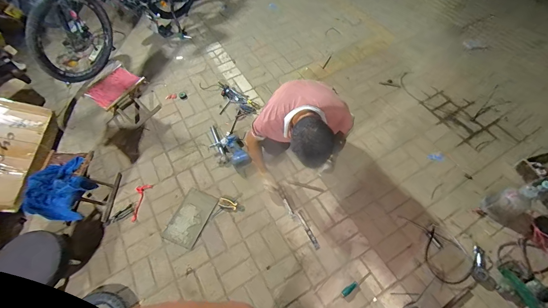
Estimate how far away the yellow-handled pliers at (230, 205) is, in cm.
151.3
